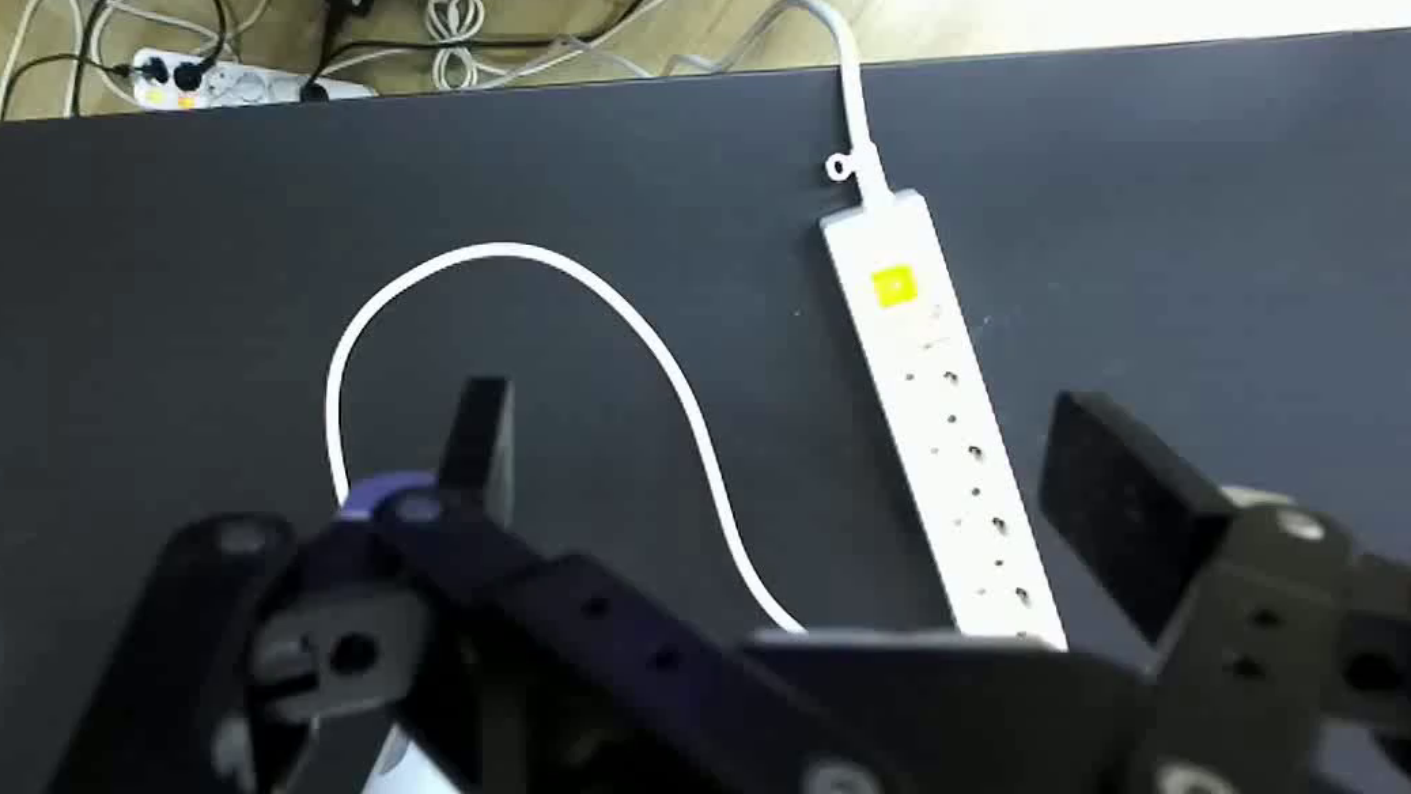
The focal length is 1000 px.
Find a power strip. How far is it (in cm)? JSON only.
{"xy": [952, 434], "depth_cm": 51.4}
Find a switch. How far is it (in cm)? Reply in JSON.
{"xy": [896, 287], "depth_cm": 50.3}
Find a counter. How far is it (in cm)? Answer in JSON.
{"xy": [131, 332], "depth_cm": 59.0}
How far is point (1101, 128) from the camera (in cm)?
50.2
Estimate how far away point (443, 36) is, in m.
1.30
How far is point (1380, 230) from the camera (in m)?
0.50
